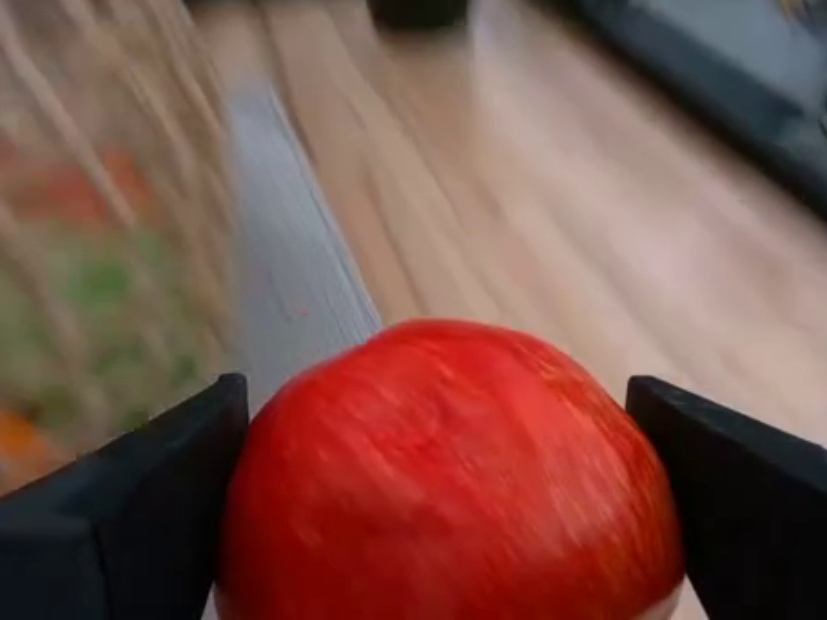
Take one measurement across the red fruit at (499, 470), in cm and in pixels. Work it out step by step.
Actual size ~ 6.4 cm
Opposite edges: (236, 470), (662, 470)
Size in the image = 662 - 236 = 426 px
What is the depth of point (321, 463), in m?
0.08
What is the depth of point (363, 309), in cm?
27.7
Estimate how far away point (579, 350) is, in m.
0.26
